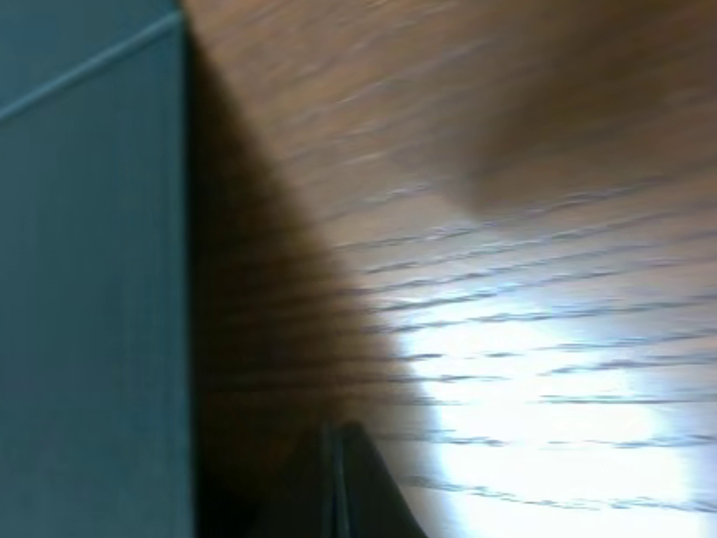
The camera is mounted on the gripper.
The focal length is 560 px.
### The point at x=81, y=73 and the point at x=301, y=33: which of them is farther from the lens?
the point at x=81, y=73

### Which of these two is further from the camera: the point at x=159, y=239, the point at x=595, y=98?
the point at x=159, y=239

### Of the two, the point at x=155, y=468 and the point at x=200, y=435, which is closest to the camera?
the point at x=155, y=468

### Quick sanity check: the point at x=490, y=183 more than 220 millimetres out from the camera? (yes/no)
no

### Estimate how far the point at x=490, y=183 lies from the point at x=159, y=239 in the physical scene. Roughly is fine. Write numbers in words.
seventy-seven millimetres

